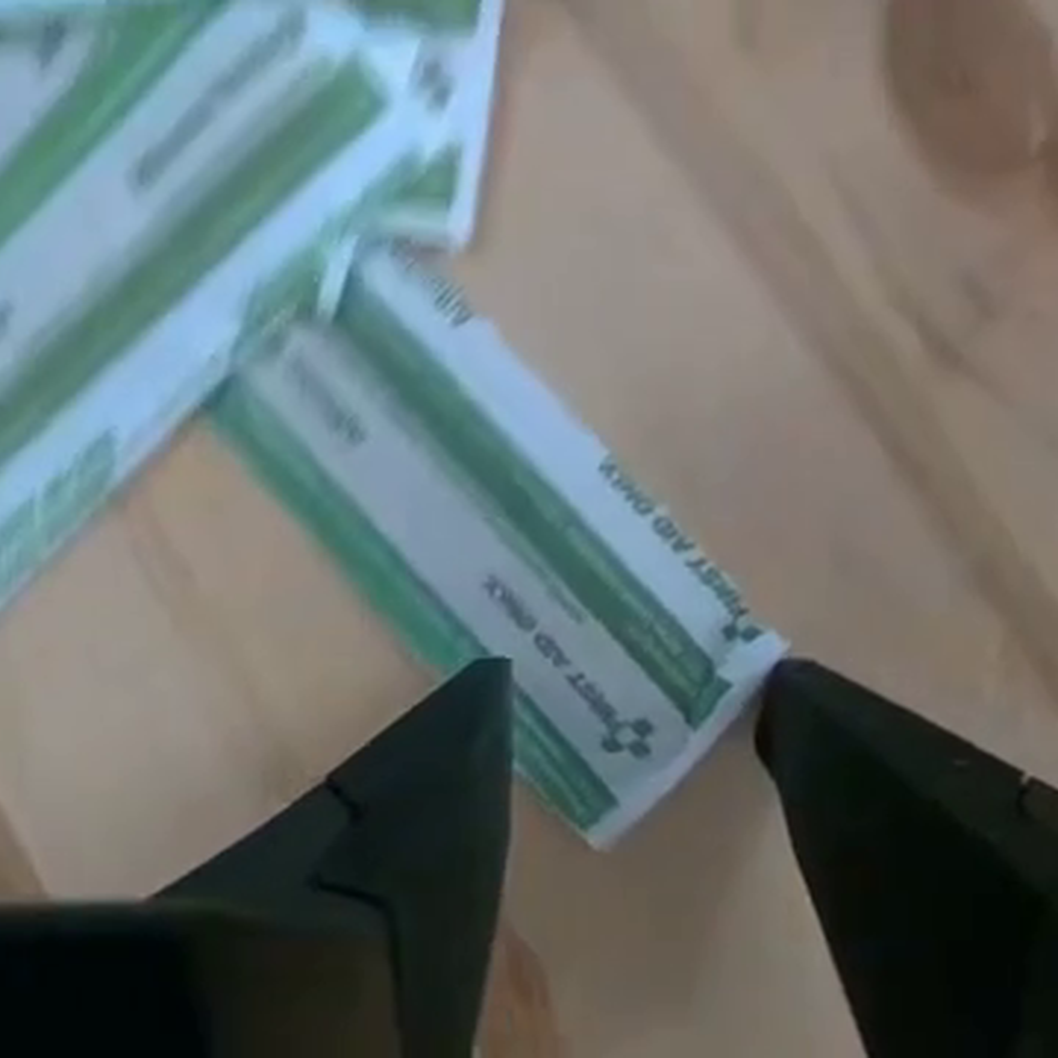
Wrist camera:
### what is distance of the white printed packet at pixel (x=489, y=527) to the camera
In inches, please. Tell me briefly.
4.6 inches, roughly.

### With the gripper opened to 0.7 inches, will the white printed packet at pixel (x=489, y=527) fit between the fingers? True or false?
false

### Longest visible extent of the white printed packet at pixel (x=489, y=527), in inches? Tell me briefly.
Estimated 2.8 inches.

